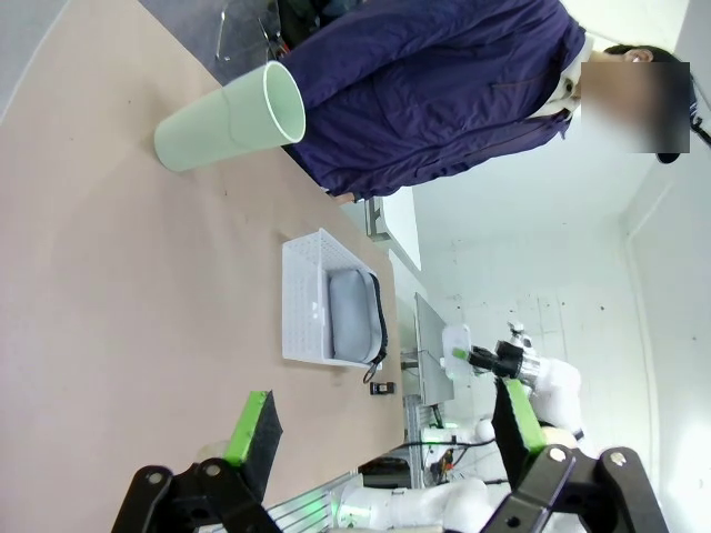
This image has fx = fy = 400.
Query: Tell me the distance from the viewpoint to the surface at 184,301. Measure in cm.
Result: approx. 42.3 cm
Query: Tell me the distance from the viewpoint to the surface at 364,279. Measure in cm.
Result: approx. 80.4 cm
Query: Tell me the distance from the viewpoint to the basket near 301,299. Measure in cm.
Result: approx. 61.8 cm
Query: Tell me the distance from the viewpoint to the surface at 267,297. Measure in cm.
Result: approx. 59.3 cm
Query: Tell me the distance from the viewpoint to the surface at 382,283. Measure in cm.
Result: approx. 120.0 cm
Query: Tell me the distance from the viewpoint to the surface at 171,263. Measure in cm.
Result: approx. 41.1 cm
